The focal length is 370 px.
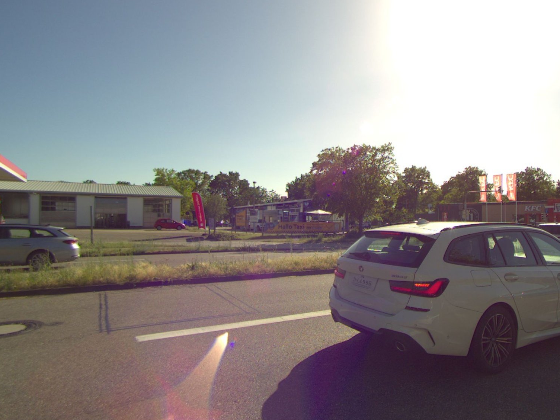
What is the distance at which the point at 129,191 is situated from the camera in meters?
53.4

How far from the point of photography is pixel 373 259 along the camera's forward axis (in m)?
3.69

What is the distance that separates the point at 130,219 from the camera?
176 ft

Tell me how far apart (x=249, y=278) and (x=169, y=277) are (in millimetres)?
1793

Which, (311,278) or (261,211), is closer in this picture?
(311,278)

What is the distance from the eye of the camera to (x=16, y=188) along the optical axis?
48022 mm

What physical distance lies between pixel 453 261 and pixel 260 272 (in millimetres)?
6196

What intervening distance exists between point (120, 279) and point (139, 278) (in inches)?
14.9

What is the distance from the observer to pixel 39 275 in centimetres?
763

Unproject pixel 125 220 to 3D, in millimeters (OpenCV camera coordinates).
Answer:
(-21517, 1406, 53457)

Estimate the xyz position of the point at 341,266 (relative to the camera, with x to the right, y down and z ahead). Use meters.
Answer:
(0.69, 0.62, 4.09)

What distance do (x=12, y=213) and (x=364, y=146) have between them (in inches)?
1738

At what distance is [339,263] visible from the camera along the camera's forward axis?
418 centimetres

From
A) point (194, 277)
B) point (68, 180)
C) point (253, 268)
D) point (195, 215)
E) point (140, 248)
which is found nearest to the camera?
point (194, 277)

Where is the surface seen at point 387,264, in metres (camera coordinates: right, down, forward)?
(1.04, 0.50, 3.44)

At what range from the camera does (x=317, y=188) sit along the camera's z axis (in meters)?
32.2

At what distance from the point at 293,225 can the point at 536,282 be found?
3154cm

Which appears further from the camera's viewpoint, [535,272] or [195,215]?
[195,215]

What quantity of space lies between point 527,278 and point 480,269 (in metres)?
0.73

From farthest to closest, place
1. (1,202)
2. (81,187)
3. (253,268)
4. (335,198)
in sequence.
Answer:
1. (81,187)
2. (1,202)
3. (335,198)
4. (253,268)

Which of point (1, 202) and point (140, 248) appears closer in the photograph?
point (140, 248)

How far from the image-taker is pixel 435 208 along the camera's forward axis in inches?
2977

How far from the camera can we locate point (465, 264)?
3.47m
